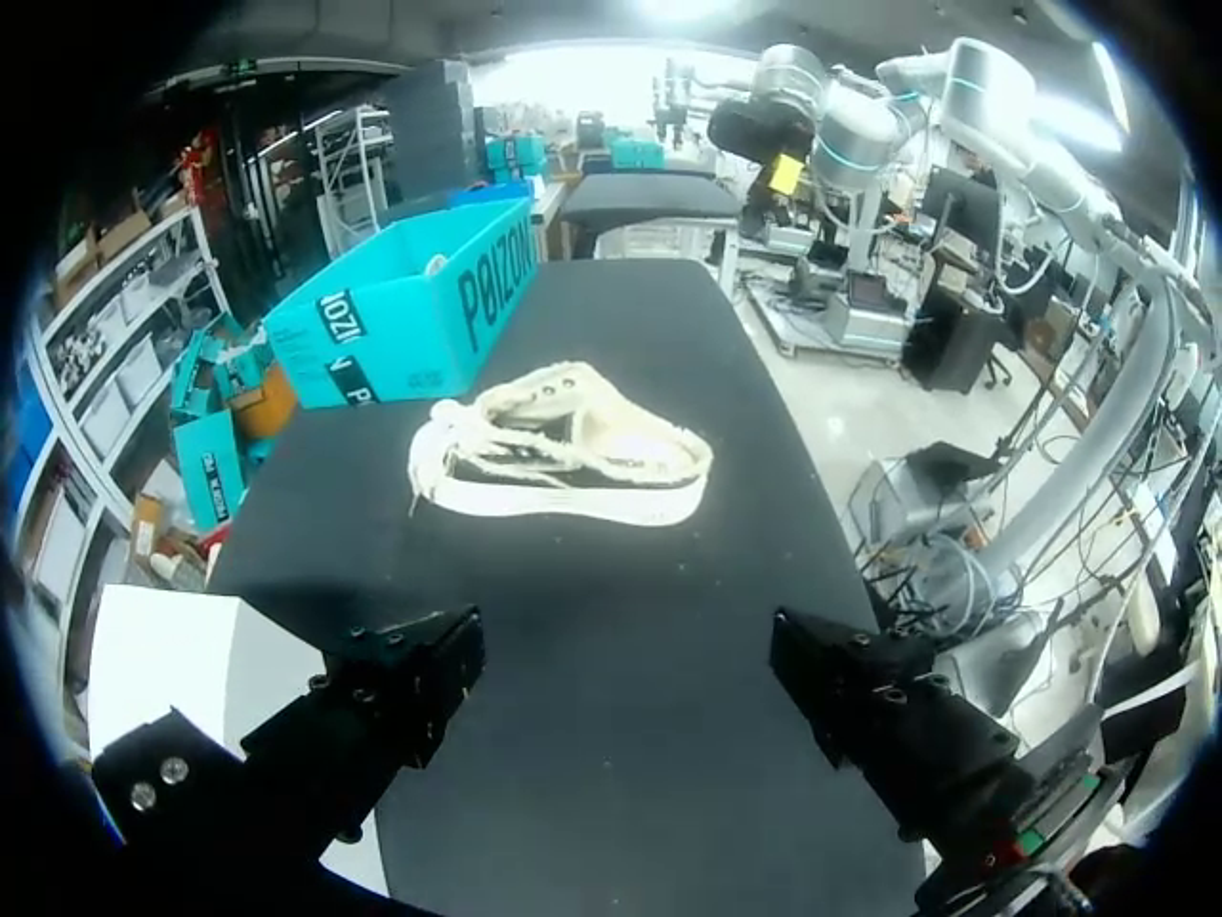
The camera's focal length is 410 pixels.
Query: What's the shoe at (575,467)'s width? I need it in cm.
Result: 12.0 cm
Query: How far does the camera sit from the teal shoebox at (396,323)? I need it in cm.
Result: 36.1 cm
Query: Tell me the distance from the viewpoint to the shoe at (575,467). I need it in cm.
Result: 27.1 cm
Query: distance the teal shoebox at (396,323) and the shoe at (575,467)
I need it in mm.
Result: 270 mm
